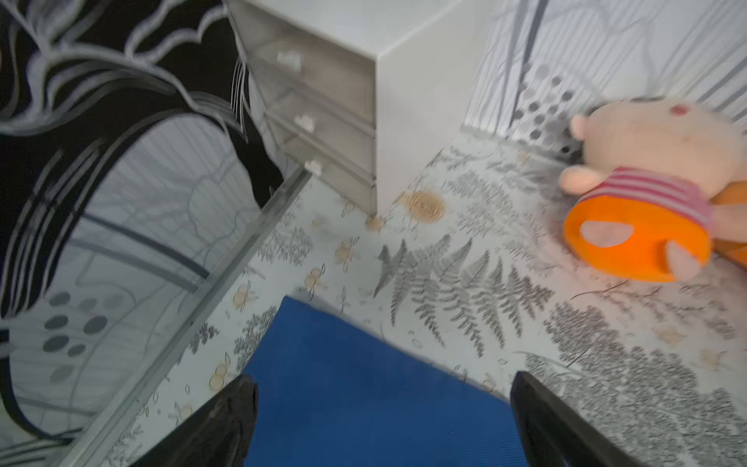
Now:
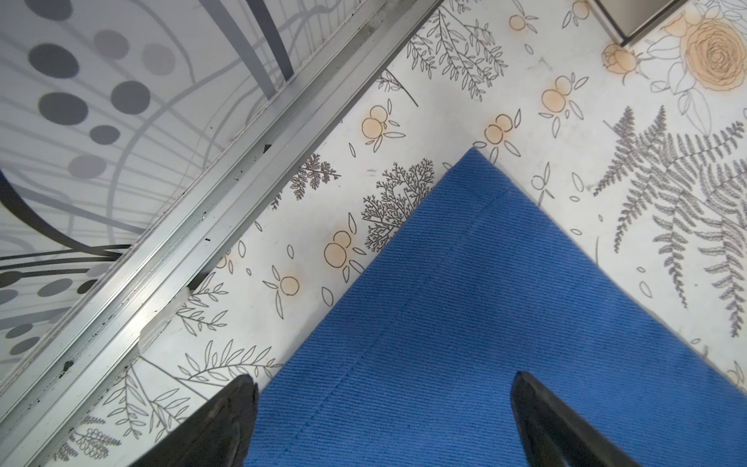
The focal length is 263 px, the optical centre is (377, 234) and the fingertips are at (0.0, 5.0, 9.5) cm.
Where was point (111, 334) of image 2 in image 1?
out of view
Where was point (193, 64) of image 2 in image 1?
[135, 295]
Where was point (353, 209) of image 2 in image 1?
[228, 349]
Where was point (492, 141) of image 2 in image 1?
[309, 285]
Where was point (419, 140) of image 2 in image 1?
[266, 297]
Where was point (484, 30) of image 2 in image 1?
[300, 230]
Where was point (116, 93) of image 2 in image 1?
[86, 326]
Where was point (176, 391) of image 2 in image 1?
out of view
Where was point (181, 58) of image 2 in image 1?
[127, 295]
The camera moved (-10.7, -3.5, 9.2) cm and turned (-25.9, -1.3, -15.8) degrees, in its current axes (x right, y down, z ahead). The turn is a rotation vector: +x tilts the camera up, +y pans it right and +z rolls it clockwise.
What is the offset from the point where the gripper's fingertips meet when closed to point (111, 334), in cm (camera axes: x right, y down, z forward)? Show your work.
In image 1: out of view, so can't triangulate
Depth ≈ 12.8 cm
Right of the camera ≈ -13.1 cm
Down from the camera ≈ 4.6 cm
From the fingertips = (right, down, depth) − fingertips = (-13.1, 4.6, 12.8) − (0.0, 5.0, 9.5) = (-13.1, -0.4, 3.3) cm
Would closing now pinch that exact spot? no
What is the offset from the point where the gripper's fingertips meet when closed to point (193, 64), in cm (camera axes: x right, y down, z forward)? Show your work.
In image 1: (135, 295)
Lens distortion: small
Corrected for the turn = (135, 295) rotated by (25.9, 1.3, 15.8) degrees = (142, 105)
Disparity in x = 142 − 193 = -51 px
Pixels from centre = 142 − 377 = -235 px
Depth = (focal length × move right − pixels from centre × move ahead) ÷ disparity = (263 × (-10.7) − (-235) × 9.2) ÷ (-51) = (-2814.1 − (-2162)) ÷ (-51) = -652.1 ÷ (-51) = 12.8 cm
Right of the camera ≈ -9.0 cm
Down from the camera ≈ -7.9 cm
From the fingertips = (right, down, depth) − fingertips = (-9.0, -7.9, 12.8) − (0.0, 5.0, 9.5) = (-9.0, -12.9, 3.3) cm
Would closing now pinch that exact spot? no
